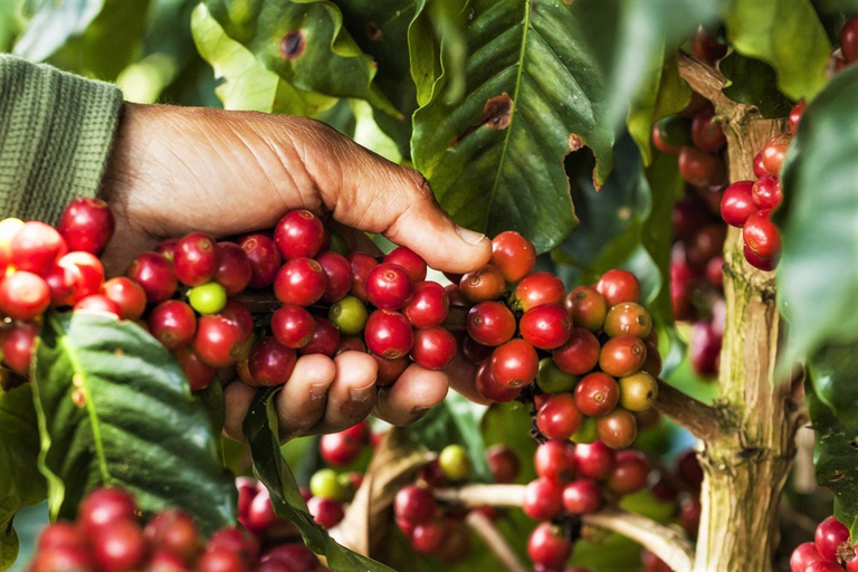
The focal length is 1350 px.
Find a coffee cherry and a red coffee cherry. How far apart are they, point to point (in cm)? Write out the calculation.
Coffee cherry: pixel (219, 341), depth ~ 41.6 cm
Red coffee cherry: pixel (87, 225), depth ~ 40.8 cm
Difference across the image ~ 5.3 cm
Depth difference = 41.6 - 40.8 = 0.8 cm
Total distance = sqrt(difference across the image**2 + depth difference**2) = sqrt(5.3**2 + 0.8**2) = 5.4 cm
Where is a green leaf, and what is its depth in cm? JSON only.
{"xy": [123, 421], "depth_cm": 38.7}
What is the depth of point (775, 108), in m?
0.464
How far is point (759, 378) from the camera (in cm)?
50.4
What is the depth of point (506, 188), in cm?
51.7
